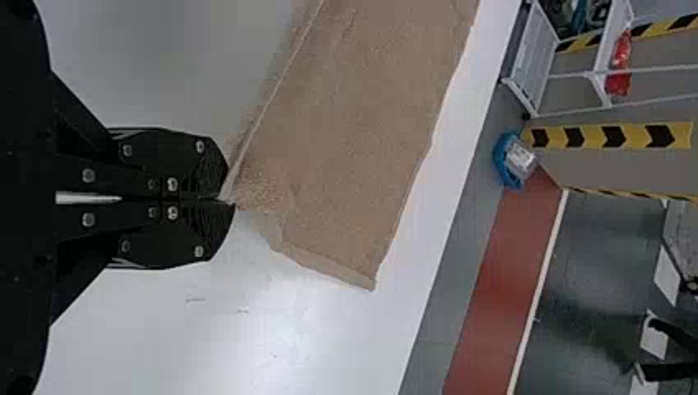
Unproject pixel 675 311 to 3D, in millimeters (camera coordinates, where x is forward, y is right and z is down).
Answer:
(6146, 5566, 2010)

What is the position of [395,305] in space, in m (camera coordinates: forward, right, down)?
(0.468, 0.054, 0.143)

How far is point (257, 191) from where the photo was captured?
320 millimetres

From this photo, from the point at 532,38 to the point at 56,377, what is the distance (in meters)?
2.420

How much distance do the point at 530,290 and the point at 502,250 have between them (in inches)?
22.30

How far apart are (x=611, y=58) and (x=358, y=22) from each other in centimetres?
192.8

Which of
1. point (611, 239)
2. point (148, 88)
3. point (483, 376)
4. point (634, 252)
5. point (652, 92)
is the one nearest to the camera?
point (148, 88)

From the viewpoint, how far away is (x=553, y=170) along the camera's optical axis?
243.8 cm

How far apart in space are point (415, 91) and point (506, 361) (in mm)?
2572

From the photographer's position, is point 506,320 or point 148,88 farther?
point 506,320

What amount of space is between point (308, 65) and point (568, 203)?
3.066m

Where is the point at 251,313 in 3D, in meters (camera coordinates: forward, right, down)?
(0.341, -0.099, 0.113)

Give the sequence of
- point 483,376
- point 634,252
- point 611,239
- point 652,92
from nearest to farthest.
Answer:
point 652,92 → point 483,376 → point 611,239 → point 634,252

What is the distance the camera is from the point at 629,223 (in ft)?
13.084

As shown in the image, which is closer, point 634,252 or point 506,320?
point 506,320

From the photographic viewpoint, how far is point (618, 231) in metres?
3.759

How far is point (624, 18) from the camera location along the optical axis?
1810 mm

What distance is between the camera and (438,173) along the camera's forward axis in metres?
0.497

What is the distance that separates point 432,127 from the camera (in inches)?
18.23

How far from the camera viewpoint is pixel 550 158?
2297 mm

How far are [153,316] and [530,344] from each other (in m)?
2.994

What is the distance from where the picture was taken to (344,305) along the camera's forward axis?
16.30 inches
